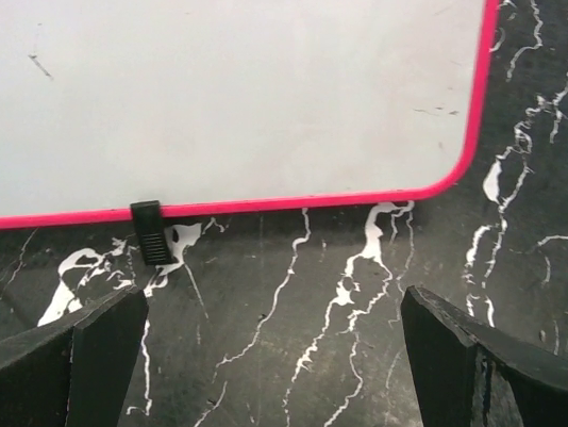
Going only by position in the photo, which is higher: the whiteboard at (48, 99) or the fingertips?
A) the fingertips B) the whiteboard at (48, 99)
B)
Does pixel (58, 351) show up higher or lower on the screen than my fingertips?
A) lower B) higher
A)
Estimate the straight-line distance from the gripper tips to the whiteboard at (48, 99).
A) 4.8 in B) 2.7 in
A)
